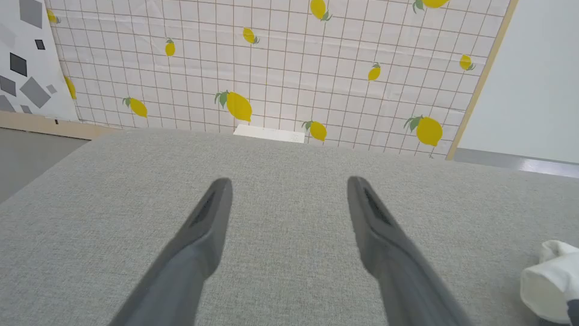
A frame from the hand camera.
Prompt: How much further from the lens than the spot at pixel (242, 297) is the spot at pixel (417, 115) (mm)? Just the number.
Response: 686

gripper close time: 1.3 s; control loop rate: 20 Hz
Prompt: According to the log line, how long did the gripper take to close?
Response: The gripper took 1.3 s to close.

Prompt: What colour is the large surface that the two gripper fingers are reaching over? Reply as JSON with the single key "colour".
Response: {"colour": "grey"}

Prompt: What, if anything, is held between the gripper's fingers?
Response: Nothing

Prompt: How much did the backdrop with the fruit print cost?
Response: Can't tell from the photo

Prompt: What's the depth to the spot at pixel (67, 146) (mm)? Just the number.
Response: 1019

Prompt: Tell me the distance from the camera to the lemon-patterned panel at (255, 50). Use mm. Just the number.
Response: 841

